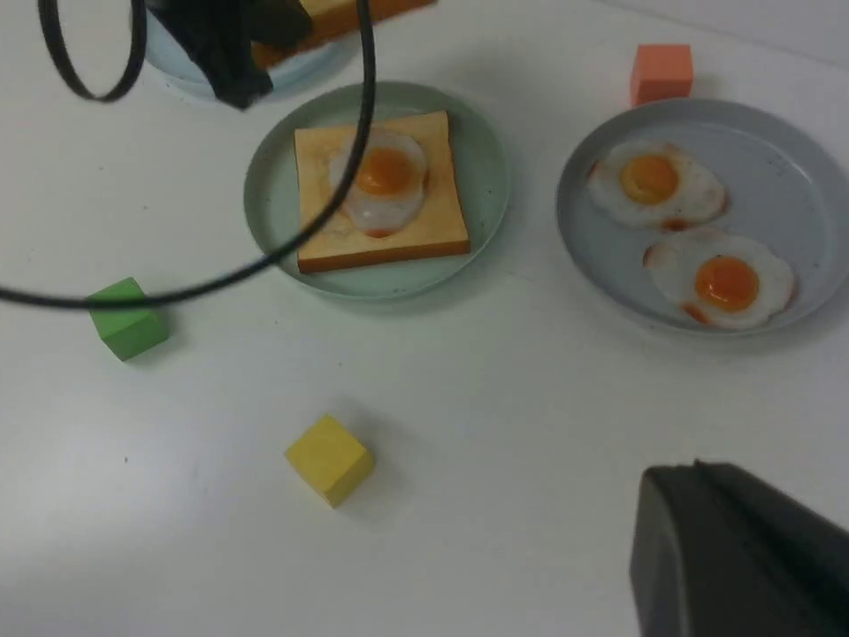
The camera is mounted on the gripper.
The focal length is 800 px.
Q1. On which side should I place a label so it stays clear of the green cube near x=130, y=328, right or left?
A1. Right

Q2. If the image is rotated 180 degrees, which side of the green cube near x=130, y=328 does the yellow cube near x=331, y=458 end up on: right or left?
A2. Left

Q3. Using top-left origin pixel coordinates, which of the green cube near x=130, y=328 or the yellow cube near x=331, y=458 has the minimum vertical coordinate?
A3. The green cube

